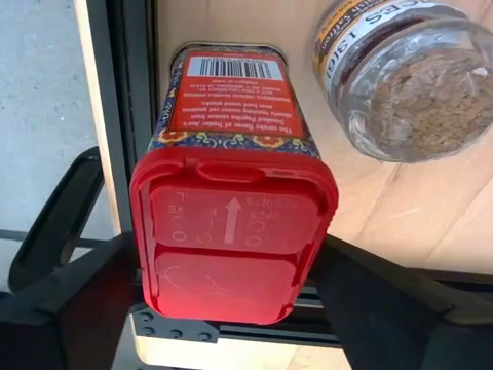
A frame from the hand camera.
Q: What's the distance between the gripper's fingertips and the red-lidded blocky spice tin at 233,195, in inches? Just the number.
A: 1.7
